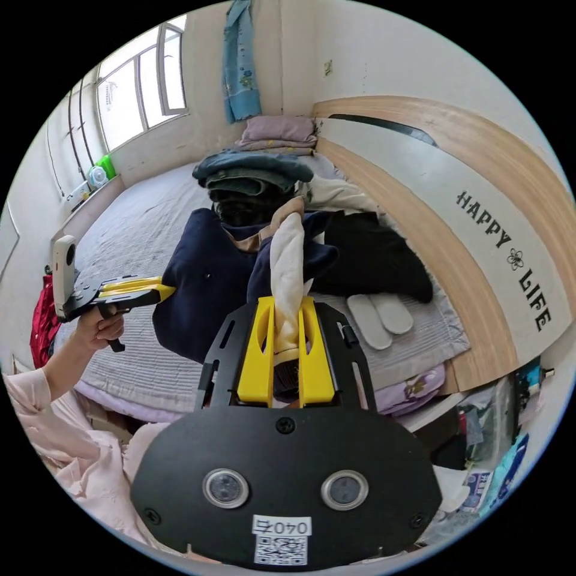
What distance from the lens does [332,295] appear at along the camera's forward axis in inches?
15.50
